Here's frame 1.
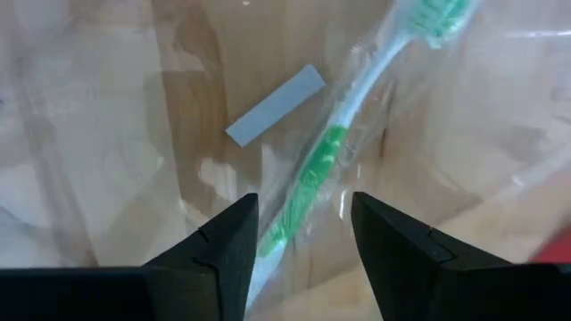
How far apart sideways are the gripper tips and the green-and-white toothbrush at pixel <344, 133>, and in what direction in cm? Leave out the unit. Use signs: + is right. +1.2
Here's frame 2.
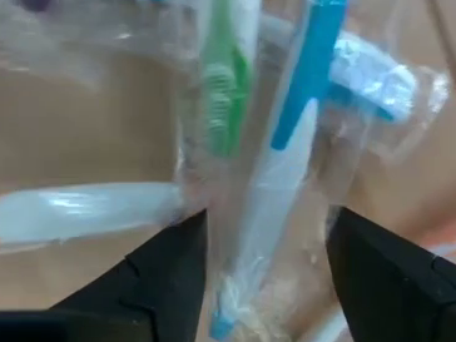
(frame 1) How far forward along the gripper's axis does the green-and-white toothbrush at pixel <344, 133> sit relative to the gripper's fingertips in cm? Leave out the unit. 1.1
